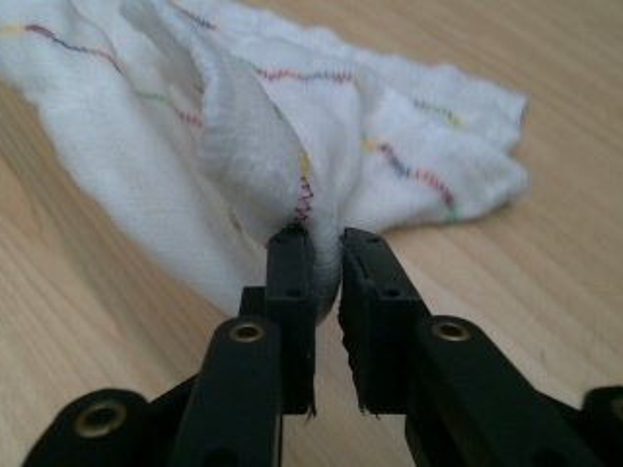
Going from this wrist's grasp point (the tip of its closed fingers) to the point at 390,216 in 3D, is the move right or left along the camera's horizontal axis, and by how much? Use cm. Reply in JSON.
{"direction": "right", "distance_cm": 2.8}

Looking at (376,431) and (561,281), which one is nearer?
(376,431)

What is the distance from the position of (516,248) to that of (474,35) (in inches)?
5.09

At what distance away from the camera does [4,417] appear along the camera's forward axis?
0.121m

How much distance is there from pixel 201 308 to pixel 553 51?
9.06 inches

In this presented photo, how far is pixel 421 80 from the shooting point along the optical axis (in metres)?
0.205

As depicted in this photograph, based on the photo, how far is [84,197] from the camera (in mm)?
159

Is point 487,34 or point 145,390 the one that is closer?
point 145,390

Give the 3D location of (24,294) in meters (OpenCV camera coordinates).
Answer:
(-0.098, 0.021, 0.139)

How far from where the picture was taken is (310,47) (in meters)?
0.204

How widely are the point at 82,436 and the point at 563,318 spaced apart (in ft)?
0.543

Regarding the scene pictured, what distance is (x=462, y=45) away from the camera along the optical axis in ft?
0.751

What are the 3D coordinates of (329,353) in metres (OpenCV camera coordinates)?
(0.006, 0.040, 0.142)

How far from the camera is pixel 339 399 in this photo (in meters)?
0.138

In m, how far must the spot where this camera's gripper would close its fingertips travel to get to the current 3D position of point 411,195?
0.071

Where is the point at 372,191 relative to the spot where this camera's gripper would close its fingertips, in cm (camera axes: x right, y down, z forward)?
(2.1, -2.3, 5.8)

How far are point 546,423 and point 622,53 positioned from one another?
26.9 cm

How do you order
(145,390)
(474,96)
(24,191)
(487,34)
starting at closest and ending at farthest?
(145,390) → (24,191) → (474,96) → (487,34)

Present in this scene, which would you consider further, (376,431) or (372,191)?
(372,191)

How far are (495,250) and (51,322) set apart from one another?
16.5cm

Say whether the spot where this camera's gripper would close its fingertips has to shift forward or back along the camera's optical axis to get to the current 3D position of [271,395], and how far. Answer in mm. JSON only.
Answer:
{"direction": "back", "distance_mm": 57}

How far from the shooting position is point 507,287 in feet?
0.540

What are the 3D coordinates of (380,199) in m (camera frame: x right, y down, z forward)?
(0.027, -0.013, 0.168)

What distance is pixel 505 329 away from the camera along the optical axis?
157mm

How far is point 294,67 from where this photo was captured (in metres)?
0.191

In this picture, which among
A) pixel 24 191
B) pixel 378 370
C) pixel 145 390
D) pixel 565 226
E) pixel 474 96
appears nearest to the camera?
pixel 378 370
